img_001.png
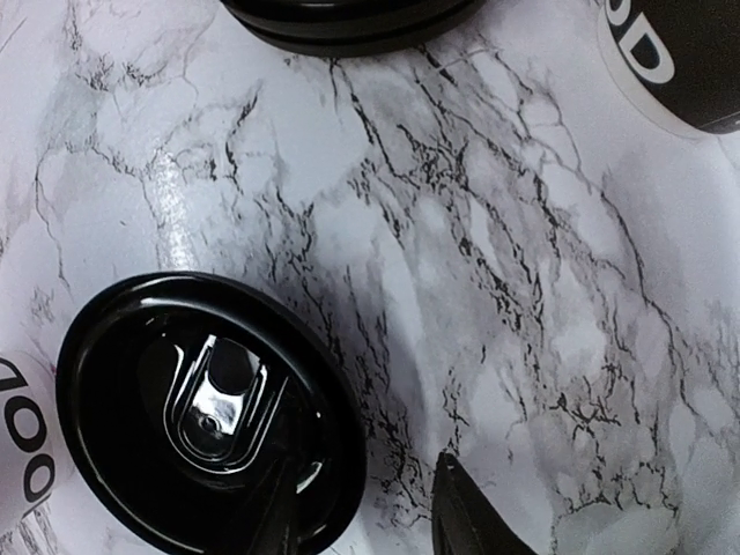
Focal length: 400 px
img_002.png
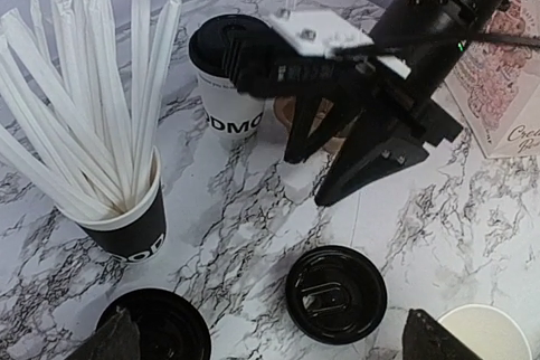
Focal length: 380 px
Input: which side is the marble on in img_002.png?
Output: left
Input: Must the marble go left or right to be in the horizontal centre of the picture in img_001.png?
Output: left
